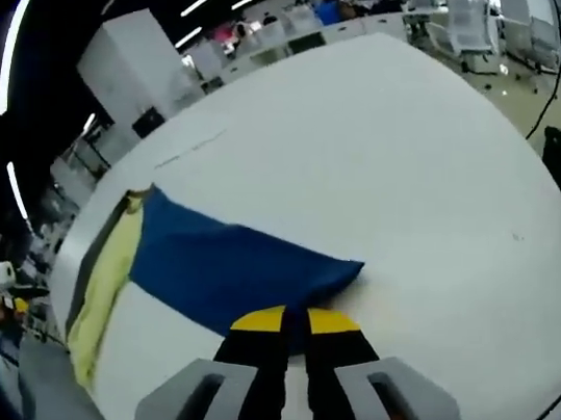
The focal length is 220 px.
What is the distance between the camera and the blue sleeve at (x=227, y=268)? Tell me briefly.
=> 7.6 inches or so.
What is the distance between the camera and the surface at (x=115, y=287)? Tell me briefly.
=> 10.5 inches or so.
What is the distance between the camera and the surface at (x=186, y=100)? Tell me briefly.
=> 109.0 inches or so.
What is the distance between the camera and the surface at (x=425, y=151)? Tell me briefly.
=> 6.9 inches or so.
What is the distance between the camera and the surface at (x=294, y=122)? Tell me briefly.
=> 12.7 inches or so.
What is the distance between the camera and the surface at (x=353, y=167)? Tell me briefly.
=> 8.0 inches or so.
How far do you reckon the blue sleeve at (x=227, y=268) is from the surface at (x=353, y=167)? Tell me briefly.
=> Best guess: 6.0 inches.
